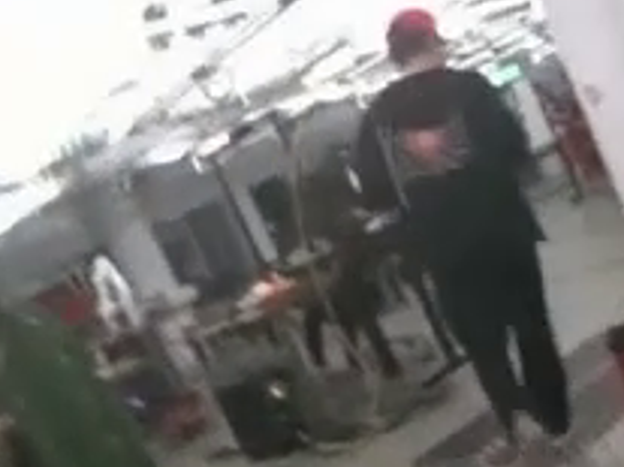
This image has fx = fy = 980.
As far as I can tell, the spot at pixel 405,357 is 5.07 metres from the camera.
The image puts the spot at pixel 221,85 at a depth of 4.86 metres.
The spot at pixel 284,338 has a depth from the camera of 4.93 metres.
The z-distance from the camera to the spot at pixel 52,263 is 4.76 metres.
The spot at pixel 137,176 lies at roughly 4.83 metres from the camera.
